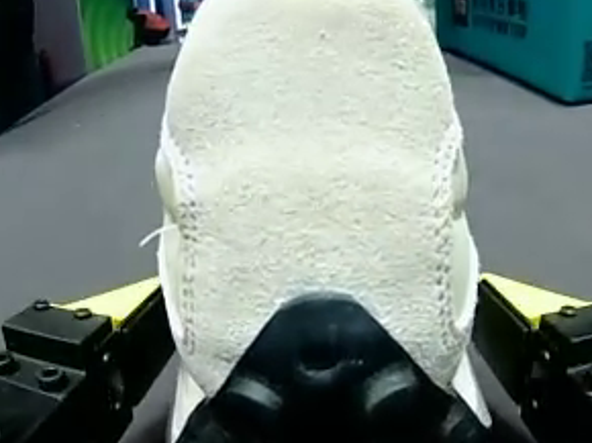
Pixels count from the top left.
more remote of the spot at pixel <94, 215> and the spot at pixel <435, 329>:
spot at pixel <94, 215>
the spot at pixel <31, 268> camera distance (cm):
19.9
line length the spot at pixel <31, 268> to the spot at pixel <478, 217> (cm):
23.6
3D distance between the spot at pixel <280, 125> and the spot at pixel <94, 215> (cm):
22.2
the spot at pixel <280, 125> observed depth (cm):
6.3
the spot at pixel <111, 158> observed depth (cm):
32.6
